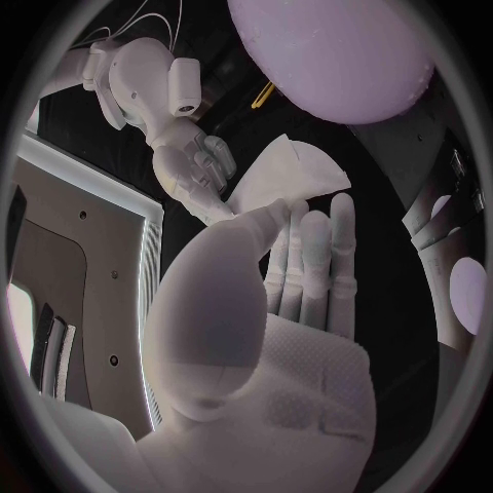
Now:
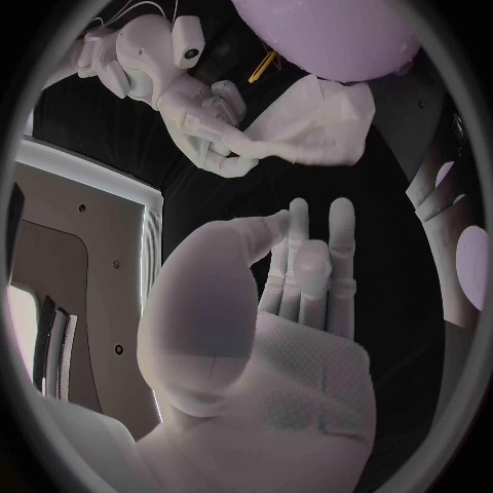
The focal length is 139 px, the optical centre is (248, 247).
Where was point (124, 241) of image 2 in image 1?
[124, 252]
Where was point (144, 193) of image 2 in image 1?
[145, 205]
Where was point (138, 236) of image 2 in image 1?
[137, 248]
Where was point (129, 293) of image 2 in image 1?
[127, 304]
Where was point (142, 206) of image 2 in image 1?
[142, 218]
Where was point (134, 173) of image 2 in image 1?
[135, 184]
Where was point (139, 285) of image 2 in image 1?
[137, 297]
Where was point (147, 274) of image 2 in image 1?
[145, 287]
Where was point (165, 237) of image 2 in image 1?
[164, 252]
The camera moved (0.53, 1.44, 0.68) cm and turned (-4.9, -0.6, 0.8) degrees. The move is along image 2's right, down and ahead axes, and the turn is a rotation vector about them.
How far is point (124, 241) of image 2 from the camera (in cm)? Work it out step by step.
In image 1: (124, 252)
Lens distortion: too large to triangulate
Depth by eye ≈ 99.8 cm
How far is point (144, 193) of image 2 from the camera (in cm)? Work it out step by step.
In image 1: (145, 205)
Lens distortion: too large to triangulate
Depth by eye ≈ 119.8 cm
